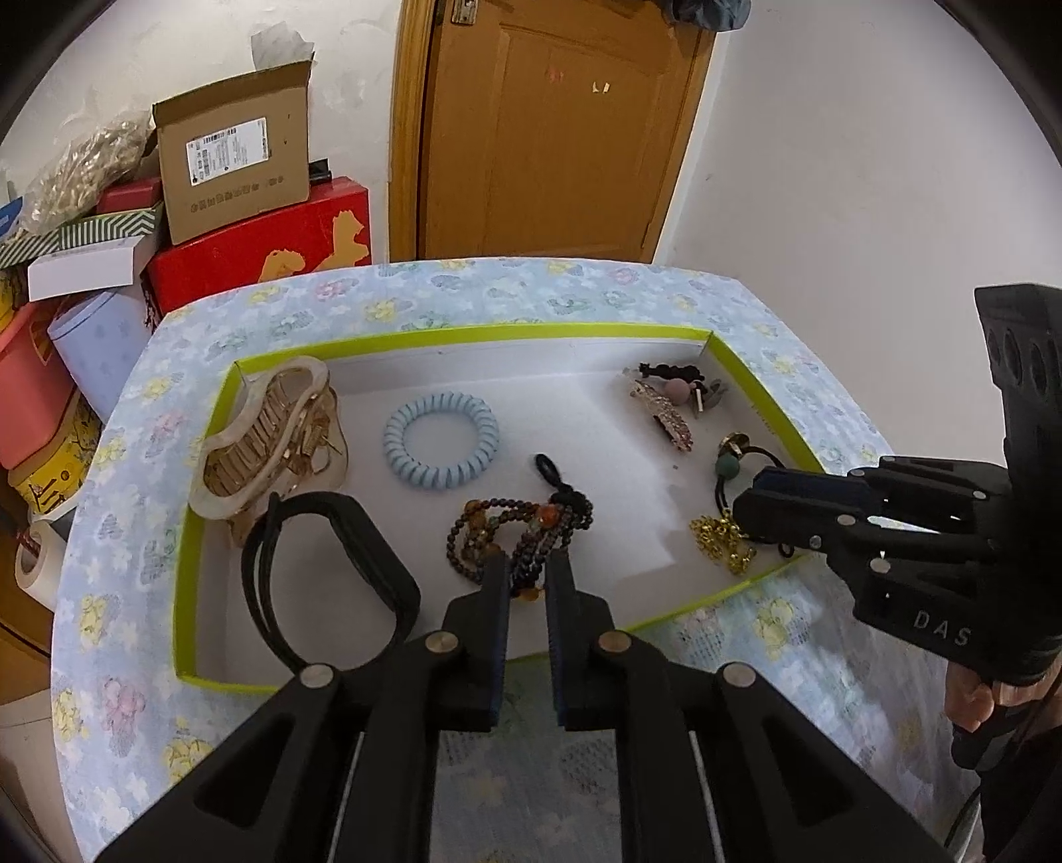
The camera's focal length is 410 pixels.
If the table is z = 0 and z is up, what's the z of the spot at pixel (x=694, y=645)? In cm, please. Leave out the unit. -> 0.0
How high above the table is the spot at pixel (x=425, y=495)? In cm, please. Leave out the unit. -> 0.0
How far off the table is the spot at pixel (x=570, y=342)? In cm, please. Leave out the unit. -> 2.2
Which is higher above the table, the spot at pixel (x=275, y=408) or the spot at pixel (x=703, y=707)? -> spot at pixel (x=703, y=707)
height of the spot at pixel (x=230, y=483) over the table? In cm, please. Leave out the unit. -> 3.4
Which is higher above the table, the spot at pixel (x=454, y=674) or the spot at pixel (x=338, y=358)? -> spot at pixel (x=454, y=674)
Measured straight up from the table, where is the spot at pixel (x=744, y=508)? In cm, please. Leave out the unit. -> 3.6
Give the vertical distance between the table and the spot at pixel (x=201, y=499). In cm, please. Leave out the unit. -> 3.7
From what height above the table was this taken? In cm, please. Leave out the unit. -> 14.4
